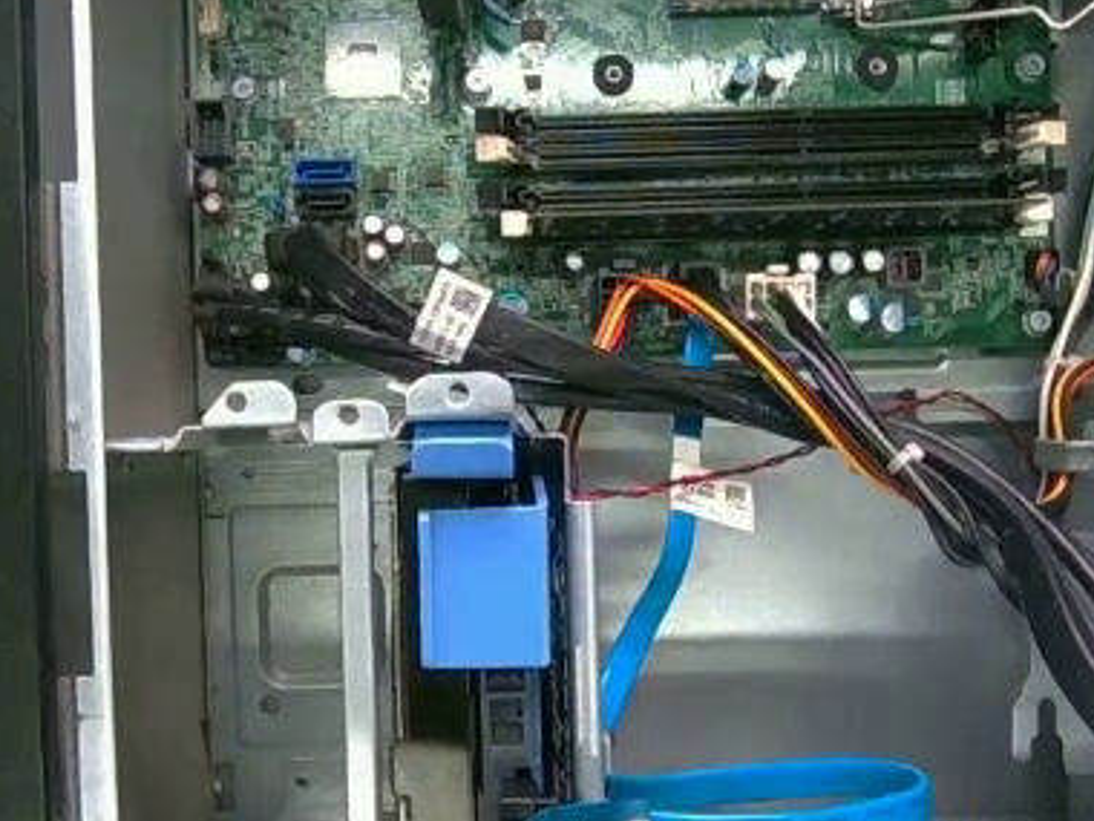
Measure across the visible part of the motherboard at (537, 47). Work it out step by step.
True span ≈ 24.4 cm
Edges: (197, 47), (1049, 47)
Apparent span = 1049 - 197 = 852 px
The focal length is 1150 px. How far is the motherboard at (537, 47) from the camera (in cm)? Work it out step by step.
Depth = focal length * true span / apparent span = 1150 * 24.4 / 852 = 32.9 cm
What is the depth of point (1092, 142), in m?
0.33
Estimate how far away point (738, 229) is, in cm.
31.7
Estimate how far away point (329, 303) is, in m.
0.28
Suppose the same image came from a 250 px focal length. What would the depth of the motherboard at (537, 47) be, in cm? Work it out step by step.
Depth = focal length * true span / apparent span = 250 * 24.4 / 852 = 7.2 cm
